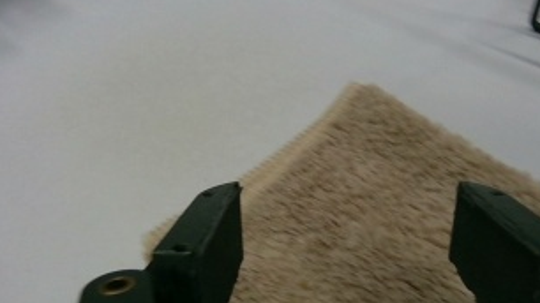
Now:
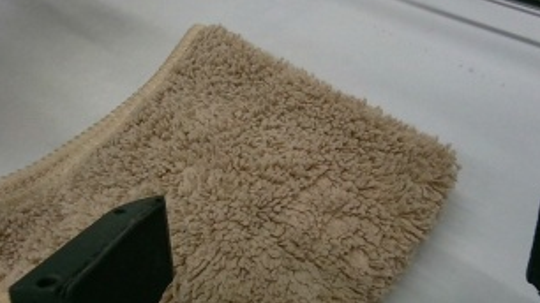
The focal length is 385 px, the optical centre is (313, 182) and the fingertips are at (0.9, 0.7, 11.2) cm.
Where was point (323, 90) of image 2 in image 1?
[484, 159]
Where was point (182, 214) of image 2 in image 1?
[355, 268]
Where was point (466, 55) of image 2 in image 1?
out of view
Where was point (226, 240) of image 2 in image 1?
[400, 300]
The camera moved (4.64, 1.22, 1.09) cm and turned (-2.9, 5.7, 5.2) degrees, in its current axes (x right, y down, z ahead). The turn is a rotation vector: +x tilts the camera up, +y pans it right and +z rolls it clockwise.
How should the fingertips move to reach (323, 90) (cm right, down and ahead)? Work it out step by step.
In image 1: (484, 159)
Lens distortion: small
Corrected for the turn = (484, 159) rotated by (2.9, -5.7, -5.2) degrees = (437, 127)
Shift in x = 437 - 323 = 114 px
Pixels from centre = 437 - 313 = 124 px
Depth = (focal length * move right - pixels from centre * move ahead) / shift = (385 * 4.64 - 124 * 1.09) / 114 = (1786.4 - 135.16) / 114 = 1651.24 / 114 = 14.5 cm
Right of the camera = (x - centre x) * depth / focal length = (323 - 313) * 14.5 / 385 = 0.4 cm
Down from the camera = (y - centre y) * depth / focal length = (90 - 182) * 14.5 / 385 = -3.5 cm
Offset = (right, down, depth) - fingertips = (0.4, -3.5, 14.5) - (0.9, 0.7, 11.2) = (-0.5, -4.2, 3.3) cm
Is that point where the fingertips would close? no
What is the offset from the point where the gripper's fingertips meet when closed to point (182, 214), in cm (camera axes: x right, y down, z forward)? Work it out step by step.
In image 1: (355, 268)
Lens distortion: small
Corrected for the turn = (355, 268) rotated by (2.9, -5.7, -5.2) degrees = (323, 245)
Shift in x = 323 - 182 = 141 px
Pixels from centre = 323 - 313 = 10 px
Depth = (focal length * move right - pixels from centre * move ahead) / shift = (385 * 4.64 - 10 * 1.09) / 141 = (1786.4 - 10.9) / 141 = 1775.5 / 141 = 12.6 cm
Right of the camera = (x - centre x) * depth / focal length = (182 - 313) * 12.6 / 385 = -4.3 cm
Down from the camera = (y - centre y) * depth / focal length = (214 - 182) * 12.6 / 385 = 1.0 cm
Offset = (right, down, depth) - fingertips = (-4.3, 1.0, 12.6) - (0.9, 0.7, 11.2) = (-5.2, 0.3, 1.4) cm
Is that point where the fingertips would close? no
